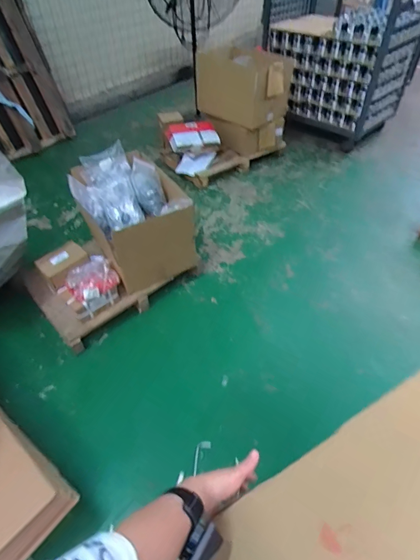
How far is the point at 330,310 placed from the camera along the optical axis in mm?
1737

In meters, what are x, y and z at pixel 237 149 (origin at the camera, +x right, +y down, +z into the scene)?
(0.212, -1.007, 2.705)

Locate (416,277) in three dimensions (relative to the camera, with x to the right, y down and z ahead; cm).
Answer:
(107.0, -1.3, 182.1)

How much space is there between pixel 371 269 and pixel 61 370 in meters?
1.639

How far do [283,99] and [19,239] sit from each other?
6.151 feet

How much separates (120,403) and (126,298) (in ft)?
1.556

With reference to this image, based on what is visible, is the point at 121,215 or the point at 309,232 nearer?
the point at 121,215

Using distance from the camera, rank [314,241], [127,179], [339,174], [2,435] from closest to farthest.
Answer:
1. [2,435]
2. [127,179]
3. [314,241]
4. [339,174]

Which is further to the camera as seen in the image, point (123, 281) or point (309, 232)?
point (309, 232)

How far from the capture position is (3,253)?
1567 mm

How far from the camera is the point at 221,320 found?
1733 mm

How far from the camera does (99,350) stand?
1.642m

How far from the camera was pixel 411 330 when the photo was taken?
1638 mm

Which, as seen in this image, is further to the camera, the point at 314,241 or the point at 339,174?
the point at 339,174

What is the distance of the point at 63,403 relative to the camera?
1499mm

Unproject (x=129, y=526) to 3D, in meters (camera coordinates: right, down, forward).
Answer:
(-0.088, 0.268, 0.381)

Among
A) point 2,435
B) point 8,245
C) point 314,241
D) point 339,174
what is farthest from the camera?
point 339,174

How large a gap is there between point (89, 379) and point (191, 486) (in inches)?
47.44

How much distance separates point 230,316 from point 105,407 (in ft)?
2.304

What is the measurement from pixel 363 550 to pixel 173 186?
1.518 m

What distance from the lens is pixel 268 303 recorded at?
177.7 centimetres

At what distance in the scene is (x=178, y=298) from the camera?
70.14 inches

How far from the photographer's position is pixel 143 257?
1.639 metres
